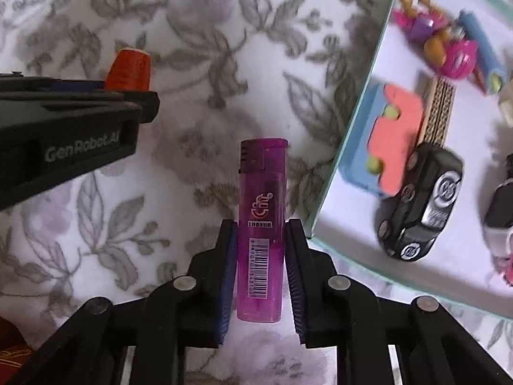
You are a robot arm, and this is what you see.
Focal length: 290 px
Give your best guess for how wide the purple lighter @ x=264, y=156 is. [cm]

roughly 1.8 cm

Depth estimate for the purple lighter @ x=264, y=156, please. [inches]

roughly 4.8 in

